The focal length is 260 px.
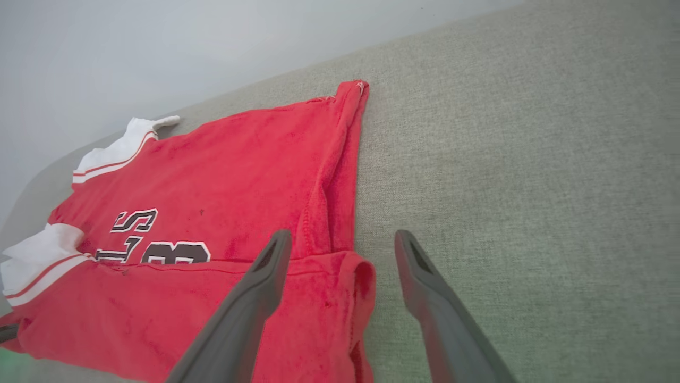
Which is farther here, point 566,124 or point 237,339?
point 566,124

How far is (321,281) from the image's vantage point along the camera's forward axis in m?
0.150

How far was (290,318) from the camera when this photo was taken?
0.149m

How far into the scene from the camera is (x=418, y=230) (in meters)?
0.160

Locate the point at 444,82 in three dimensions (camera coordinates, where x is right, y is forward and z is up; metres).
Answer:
(0.085, 0.208, 0.087)

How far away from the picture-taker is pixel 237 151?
24.7 centimetres

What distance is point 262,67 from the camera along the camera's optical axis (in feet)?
1.528

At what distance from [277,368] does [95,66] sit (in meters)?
0.626

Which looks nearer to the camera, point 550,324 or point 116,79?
point 550,324

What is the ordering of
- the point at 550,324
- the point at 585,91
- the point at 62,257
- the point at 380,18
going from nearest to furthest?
the point at 550,324 < the point at 585,91 < the point at 62,257 < the point at 380,18

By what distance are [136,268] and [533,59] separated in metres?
0.366

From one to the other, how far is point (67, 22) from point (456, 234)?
63.7 centimetres

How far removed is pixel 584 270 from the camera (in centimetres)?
12.7

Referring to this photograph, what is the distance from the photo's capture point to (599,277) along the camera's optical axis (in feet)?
0.407

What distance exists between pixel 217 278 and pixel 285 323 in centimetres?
7.1

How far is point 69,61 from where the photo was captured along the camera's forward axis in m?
0.457

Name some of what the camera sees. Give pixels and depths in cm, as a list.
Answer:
- pale wall (159,48): 43.7 cm

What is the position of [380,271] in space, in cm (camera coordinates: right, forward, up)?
(2.5, 15.8, -4.9)
